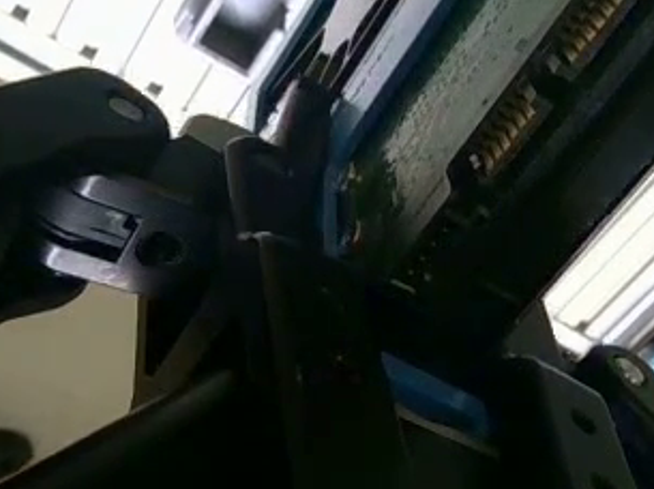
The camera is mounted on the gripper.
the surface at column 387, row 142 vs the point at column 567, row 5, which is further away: the surface at column 387, row 142
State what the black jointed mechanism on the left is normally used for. Gripping and holding objects.
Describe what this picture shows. A dim, tilted close-up shows dark mechanical gripper parts next to a green circuit board with gold-coloured contacts and blue edging, with bright white surfaces in the background.
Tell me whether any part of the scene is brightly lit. Yes, the background at the top of the photo is bright.
